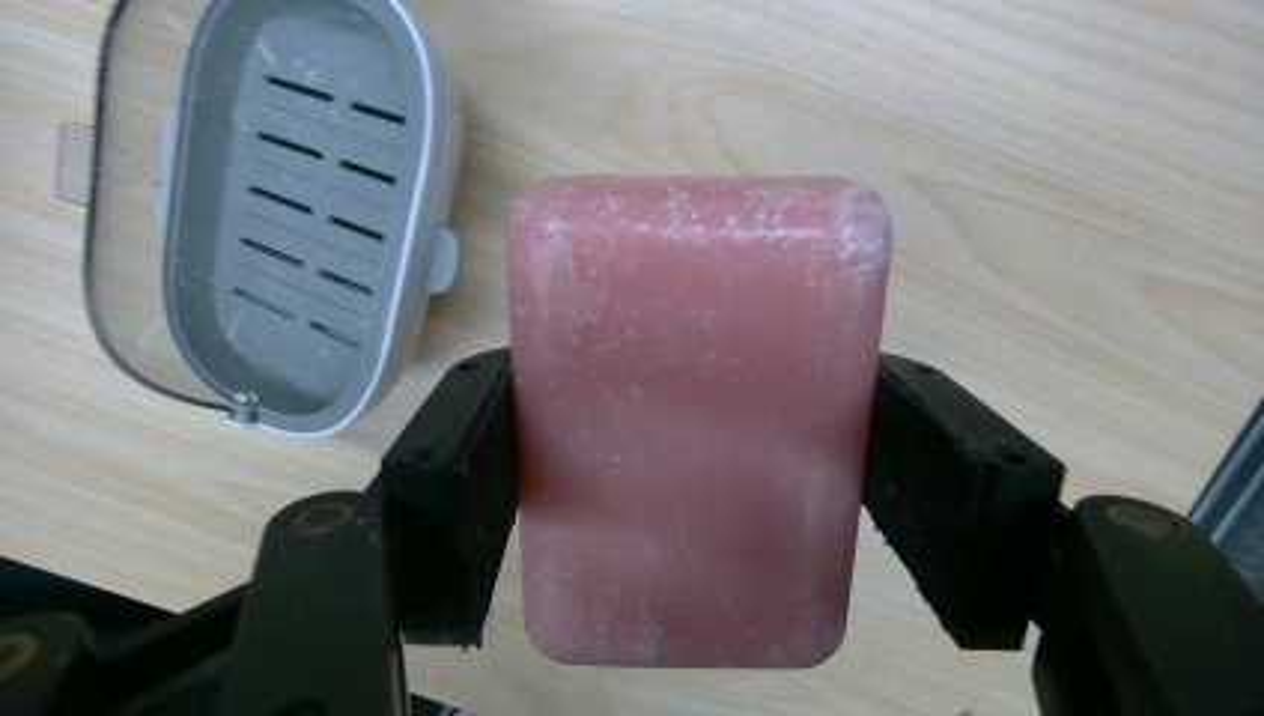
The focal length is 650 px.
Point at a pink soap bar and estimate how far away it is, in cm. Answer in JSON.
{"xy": [699, 284], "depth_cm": 7.8}
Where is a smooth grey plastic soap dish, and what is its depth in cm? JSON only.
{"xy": [296, 171], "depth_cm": 19.3}
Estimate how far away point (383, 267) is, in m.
0.172
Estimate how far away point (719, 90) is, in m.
0.209
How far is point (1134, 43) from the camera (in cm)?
19.9
